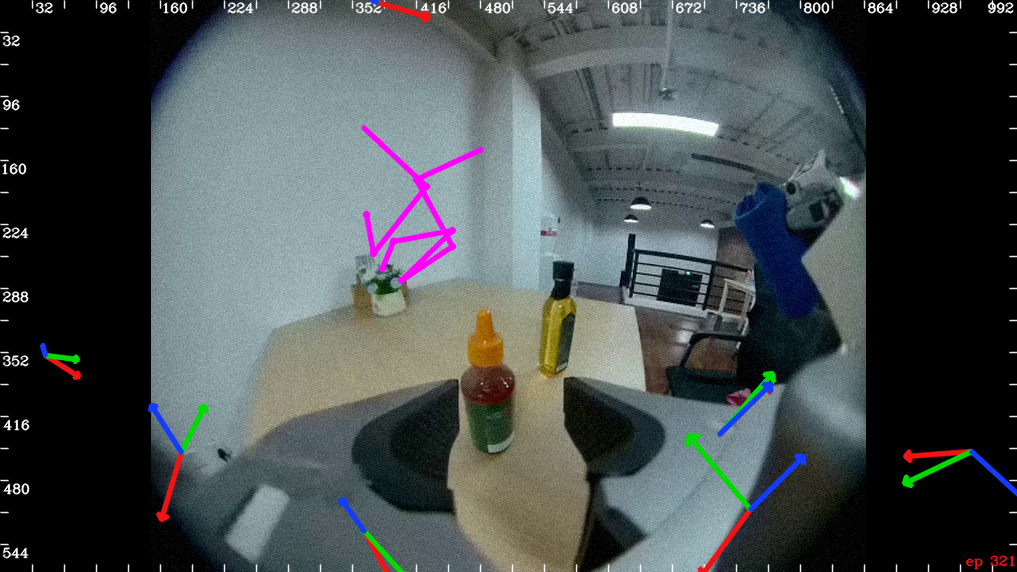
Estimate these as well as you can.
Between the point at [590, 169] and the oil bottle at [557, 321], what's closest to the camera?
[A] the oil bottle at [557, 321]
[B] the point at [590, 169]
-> A
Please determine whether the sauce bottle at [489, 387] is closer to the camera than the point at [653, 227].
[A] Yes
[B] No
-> A
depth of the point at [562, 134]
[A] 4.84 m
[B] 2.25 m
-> B
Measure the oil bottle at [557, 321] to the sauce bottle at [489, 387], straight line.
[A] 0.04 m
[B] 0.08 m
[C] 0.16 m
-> C
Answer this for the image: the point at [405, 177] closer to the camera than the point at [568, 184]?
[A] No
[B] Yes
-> B
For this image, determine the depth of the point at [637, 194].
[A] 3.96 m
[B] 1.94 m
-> A
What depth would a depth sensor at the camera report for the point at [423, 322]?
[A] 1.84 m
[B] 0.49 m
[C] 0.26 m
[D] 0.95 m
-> B
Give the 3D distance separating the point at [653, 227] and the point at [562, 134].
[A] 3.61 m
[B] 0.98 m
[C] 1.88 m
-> A
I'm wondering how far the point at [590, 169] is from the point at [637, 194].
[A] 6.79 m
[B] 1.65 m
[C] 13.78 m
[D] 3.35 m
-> B
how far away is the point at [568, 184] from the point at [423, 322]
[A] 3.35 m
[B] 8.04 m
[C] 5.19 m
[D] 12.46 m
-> A
